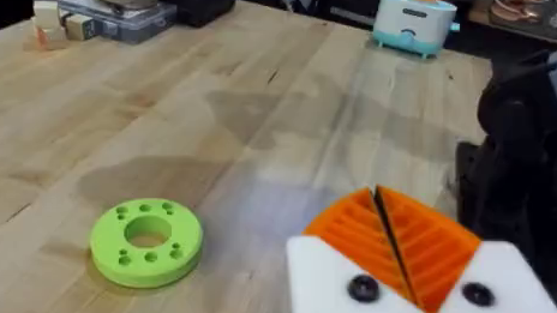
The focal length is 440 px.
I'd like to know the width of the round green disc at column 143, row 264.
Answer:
8.5cm
